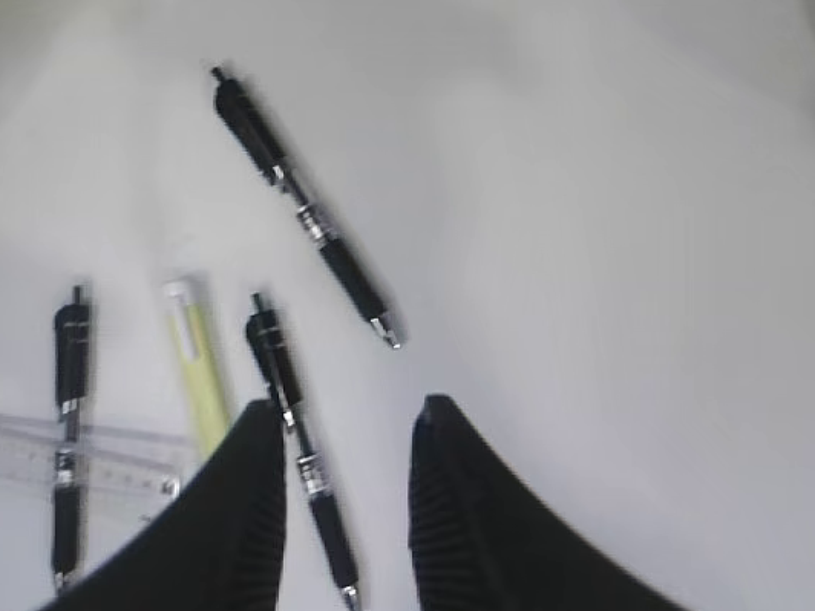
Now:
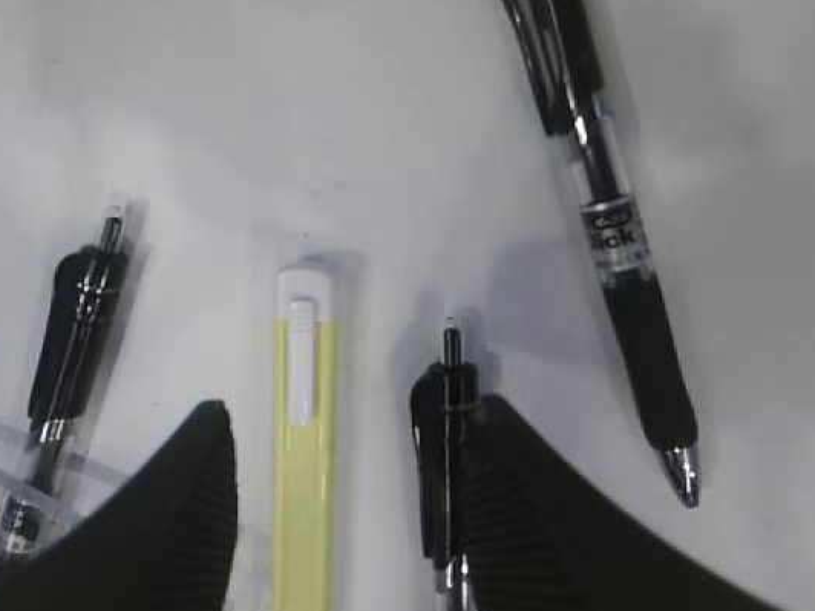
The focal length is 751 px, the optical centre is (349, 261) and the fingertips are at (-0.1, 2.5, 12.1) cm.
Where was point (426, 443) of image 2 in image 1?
[258, 353]
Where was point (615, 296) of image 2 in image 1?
[323, 251]
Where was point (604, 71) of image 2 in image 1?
[285, 149]
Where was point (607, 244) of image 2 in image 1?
[309, 226]
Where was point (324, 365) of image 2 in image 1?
[195, 326]
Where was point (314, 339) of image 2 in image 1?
[185, 316]
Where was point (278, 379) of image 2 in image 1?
[174, 339]
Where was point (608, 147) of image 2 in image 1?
[297, 182]
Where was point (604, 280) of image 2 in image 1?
[317, 245]
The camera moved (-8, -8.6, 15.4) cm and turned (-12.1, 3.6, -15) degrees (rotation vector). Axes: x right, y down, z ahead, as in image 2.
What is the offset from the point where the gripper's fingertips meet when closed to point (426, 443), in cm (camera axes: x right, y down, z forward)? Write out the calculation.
Same point in image 1: (258, 353)
Lens distortion: small
With the camera's turn undone = (258, 353) rotated by (12.1, -3.6, 15) degrees = (210, 162)
Parallax in y = 162 − 443 = -281 px
Pixels from centre = 162 − 261 = -99 px
Depth = (focal length × move down − pixels from centre × move ahead) / parallax = (751 × (-8.6) − (-99) × 15.4) / (-281) = (-6458.6 − (-1524.6)) / (-281) = -4934 / (-281) = 17.6 cm
Right of the camera = (x − centre x) × depth / focal length = (426 − 349) × 17.6 / 751 = 1.8 cm
Down from the camera = (y − centre y) × depth / focal length = (443 − 261) × 17.6 / 751 = 4.3 cm
From the fingertips = (right, down, depth) − fingertips = (1.8, 4.3, 17.6) − (-0.1, 2.5, 12.1) = (1.9, 1.8, 5.5) cm
If I closed now, would that point be between the fingertips? no
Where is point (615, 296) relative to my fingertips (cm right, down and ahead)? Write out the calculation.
Same point in image 1: (323, 251)
Lens distortion: small
With the camera's turn undone = (323, 251) rotated by (12.1, -3.6, 15) degrees = (299, 78)
Parallax in x = 299 − 615 = -316 px
Pixels from centre = 299 − 349 = -50 px
Depth = (focal length × move right − pixels from centre × move ahead) / parallax = (751 × (-8) − (-50) × 15.4) / (-316) = (-6008 − (-770)) / (-316) = -5238 / (-316) = 16.6 cm
Right of the camera = (x − centre x) × depth / focal length = (615 − 349) × 16.6 / 751 = 5.9 cm
Down from the camera = (y − centre y) × depth / focal length = (296 − 261) × 16.6 / 751 = 0.8 cm
From the fingertips = (right, down, depth) − fingertips = (5.9, 0.8, 16.6) − (-0.1, 2.5, 12.1) = (6.0, -1.7, 4.5) cm
If I closed now, would that point be between the fingertips? no
